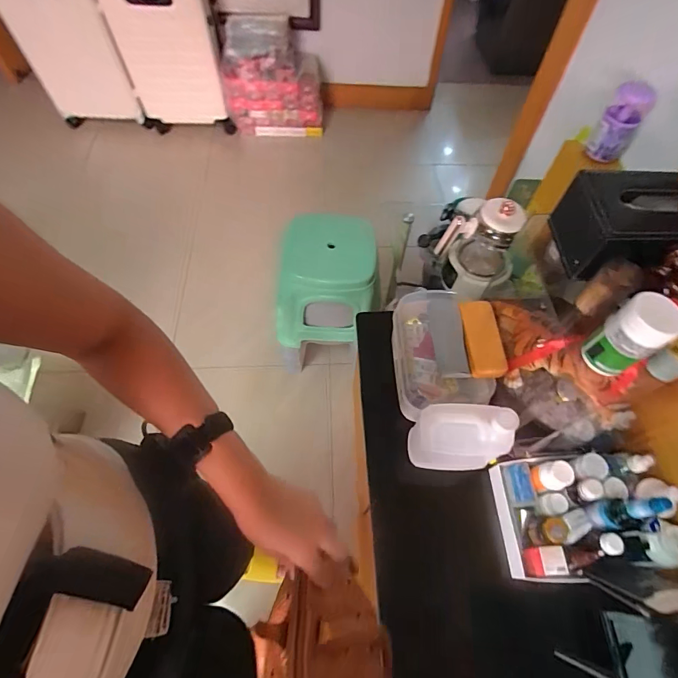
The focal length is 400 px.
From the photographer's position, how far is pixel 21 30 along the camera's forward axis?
5.375 feet

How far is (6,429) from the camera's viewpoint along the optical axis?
0.800 feet

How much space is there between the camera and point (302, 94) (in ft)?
6.10

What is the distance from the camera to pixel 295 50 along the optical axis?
1.92 metres

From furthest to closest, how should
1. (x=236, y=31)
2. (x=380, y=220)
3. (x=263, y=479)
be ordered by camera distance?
(x=236, y=31) → (x=380, y=220) → (x=263, y=479)

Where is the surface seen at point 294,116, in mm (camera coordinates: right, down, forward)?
(-210, -1091, 1969)

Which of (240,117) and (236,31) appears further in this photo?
(240,117)

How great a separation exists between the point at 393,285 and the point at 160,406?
1.13 metres

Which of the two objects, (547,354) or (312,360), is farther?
(312,360)

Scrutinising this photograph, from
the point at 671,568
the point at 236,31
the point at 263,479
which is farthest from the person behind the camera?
the point at 236,31

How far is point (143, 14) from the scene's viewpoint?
1537mm

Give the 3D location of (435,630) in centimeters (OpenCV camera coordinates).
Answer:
(25.9, 76.5, 105.2)

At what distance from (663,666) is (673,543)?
2.219 feet

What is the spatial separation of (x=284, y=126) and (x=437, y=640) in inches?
84.28

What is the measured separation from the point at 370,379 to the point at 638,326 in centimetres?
68.8

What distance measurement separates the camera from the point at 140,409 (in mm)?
418

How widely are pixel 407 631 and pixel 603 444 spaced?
72.1 cm

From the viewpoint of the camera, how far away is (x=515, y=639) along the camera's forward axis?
96.3cm

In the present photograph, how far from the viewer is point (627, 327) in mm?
461

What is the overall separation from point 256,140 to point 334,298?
4.357 ft

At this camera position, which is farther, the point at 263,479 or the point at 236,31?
the point at 236,31

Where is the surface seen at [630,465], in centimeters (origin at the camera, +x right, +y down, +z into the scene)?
(53.7, 23.1, 70.5)

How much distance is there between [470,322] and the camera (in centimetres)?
74.7
